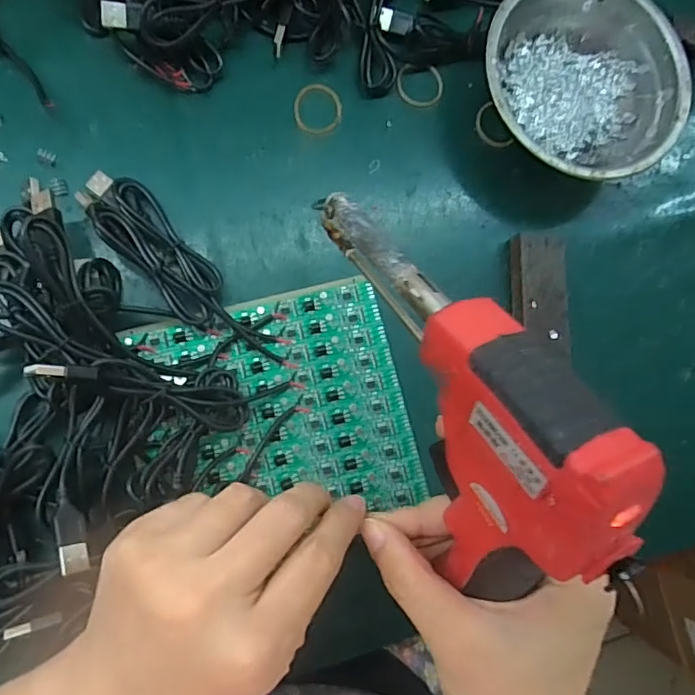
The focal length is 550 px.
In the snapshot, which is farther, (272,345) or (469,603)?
(272,345)

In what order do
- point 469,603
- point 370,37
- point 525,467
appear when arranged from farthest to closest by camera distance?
1. point 370,37
2. point 469,603
3. point 525,467

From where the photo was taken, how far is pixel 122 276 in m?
0.304

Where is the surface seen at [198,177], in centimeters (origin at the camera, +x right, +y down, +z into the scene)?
(-8.8, -9.9, 31.8)

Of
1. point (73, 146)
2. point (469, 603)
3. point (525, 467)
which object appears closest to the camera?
point (525, 467)

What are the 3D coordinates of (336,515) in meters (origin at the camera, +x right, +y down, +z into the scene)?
(-0.005, 0.068, 0.223)

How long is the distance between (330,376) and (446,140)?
0.551 ft

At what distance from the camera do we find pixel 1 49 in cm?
29.8

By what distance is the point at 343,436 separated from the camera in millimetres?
317

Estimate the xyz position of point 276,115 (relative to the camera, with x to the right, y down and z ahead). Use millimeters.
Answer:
(-44, -140, 332)

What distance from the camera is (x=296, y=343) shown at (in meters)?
0.317

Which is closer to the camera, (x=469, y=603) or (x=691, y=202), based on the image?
(x=469, y=603)

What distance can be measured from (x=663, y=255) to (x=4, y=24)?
16.54 inches

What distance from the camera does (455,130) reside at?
0.352m

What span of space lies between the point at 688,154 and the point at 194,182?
324mm

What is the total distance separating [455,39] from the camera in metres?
0.344

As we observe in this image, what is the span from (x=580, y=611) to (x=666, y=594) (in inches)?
33.66

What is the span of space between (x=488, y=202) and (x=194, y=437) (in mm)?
231

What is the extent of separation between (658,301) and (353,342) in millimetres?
204

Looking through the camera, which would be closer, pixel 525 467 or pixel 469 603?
pixel 525 467

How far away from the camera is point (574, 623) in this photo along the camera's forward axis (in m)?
0.202

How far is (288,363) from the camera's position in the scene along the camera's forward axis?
315 millimetres

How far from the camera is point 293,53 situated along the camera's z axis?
1.103ft
